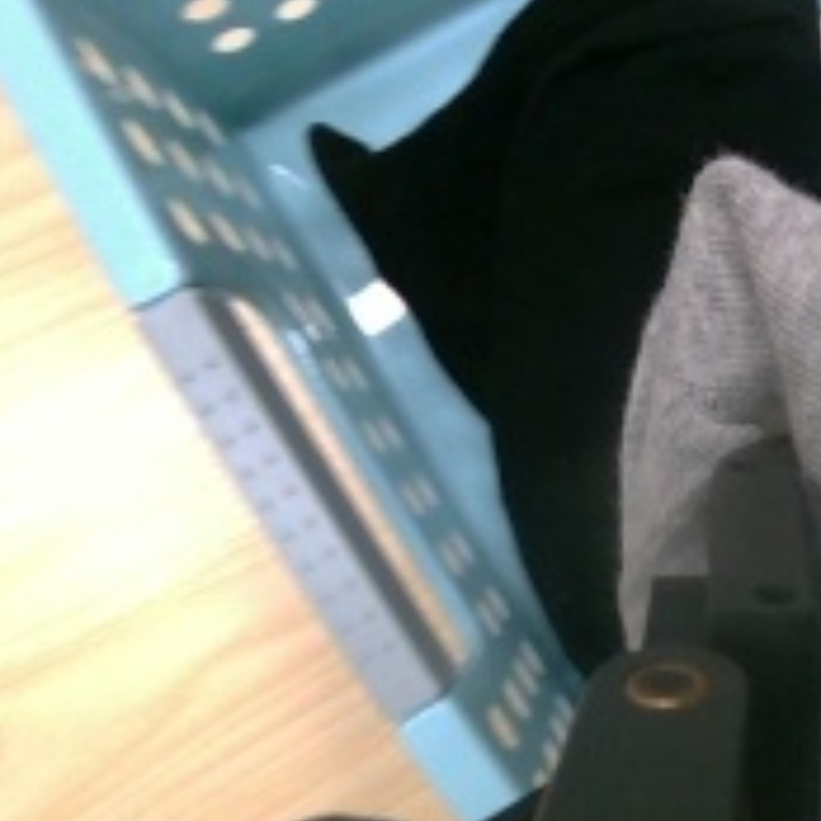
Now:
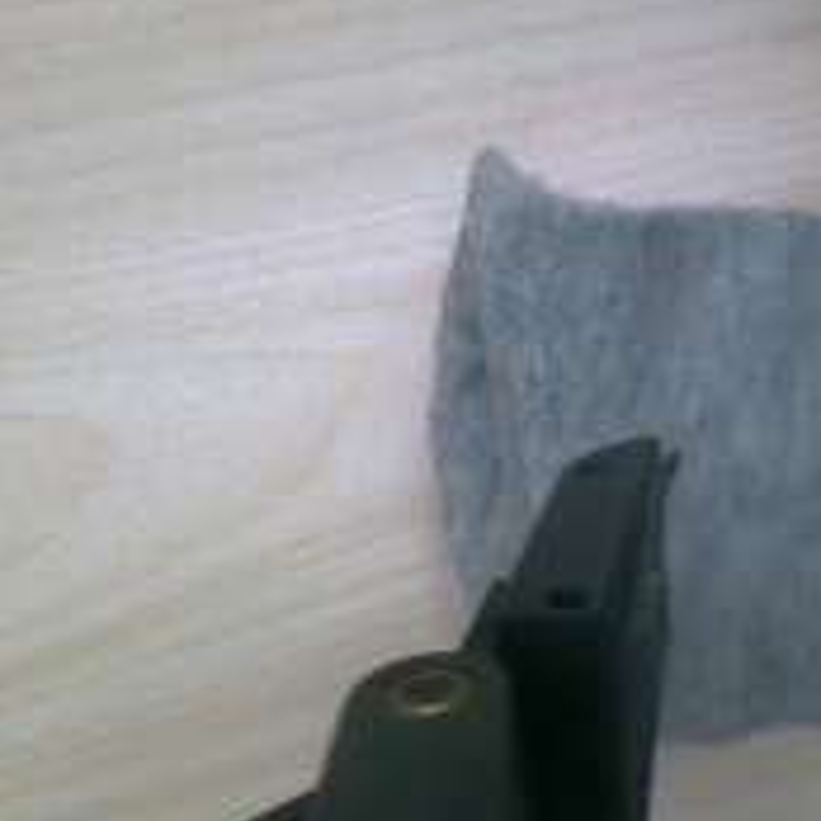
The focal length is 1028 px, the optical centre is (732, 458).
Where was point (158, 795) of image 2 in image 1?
out of view
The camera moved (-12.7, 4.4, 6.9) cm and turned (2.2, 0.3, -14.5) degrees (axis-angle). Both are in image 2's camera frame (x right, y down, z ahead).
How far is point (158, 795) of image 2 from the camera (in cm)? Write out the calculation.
Match in image 1: out of view, so can't triangulate
Depth by eye ≈ 16.5 cm
